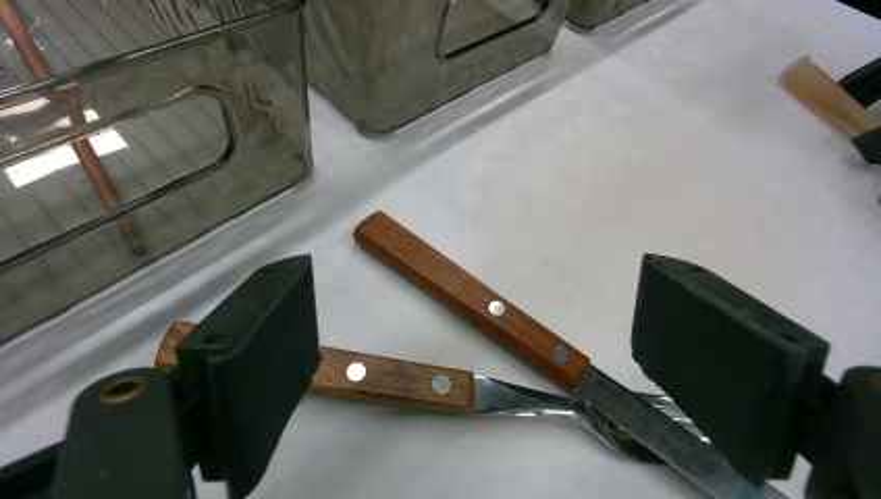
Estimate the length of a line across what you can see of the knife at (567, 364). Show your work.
Actual size ≈ 1.2 cm
Opposite edges: (556, 380), (577, 351)
Size in the image = sqrt((577 - 556)^2 + (380 - 351)^2) = 36 px
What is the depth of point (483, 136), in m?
0.229
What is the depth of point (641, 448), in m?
0.149
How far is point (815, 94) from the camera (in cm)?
28.6
